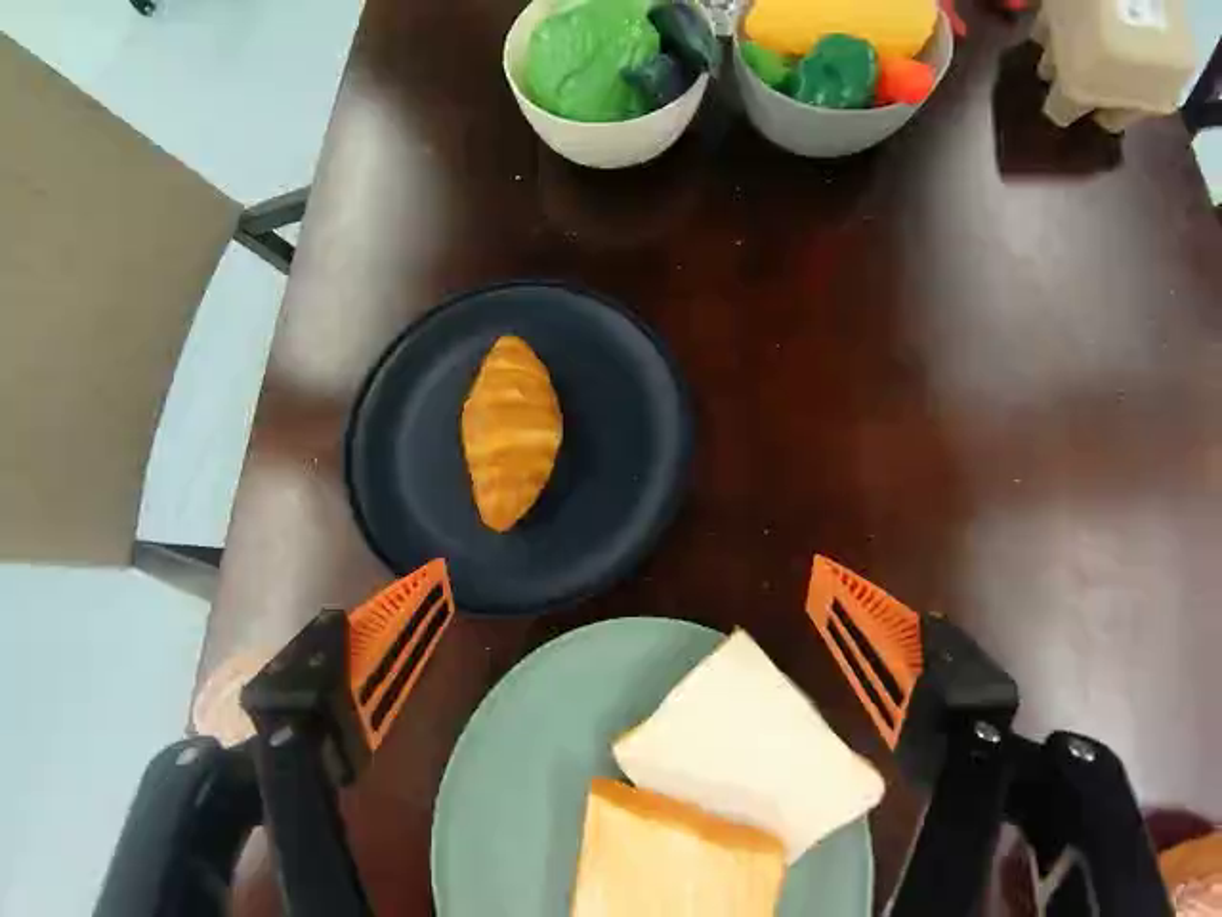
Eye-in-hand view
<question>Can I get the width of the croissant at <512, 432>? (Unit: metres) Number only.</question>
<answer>0.068</answer>
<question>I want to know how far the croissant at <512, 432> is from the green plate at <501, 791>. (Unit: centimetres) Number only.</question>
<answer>22.9</answer>
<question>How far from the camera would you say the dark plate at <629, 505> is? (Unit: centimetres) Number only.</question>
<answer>32.6</answer>
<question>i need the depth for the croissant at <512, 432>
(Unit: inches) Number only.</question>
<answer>11.9</answer>
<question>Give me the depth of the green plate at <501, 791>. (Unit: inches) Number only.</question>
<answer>11.2</answer>
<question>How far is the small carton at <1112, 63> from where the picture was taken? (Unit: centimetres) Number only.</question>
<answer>32.8</answer>
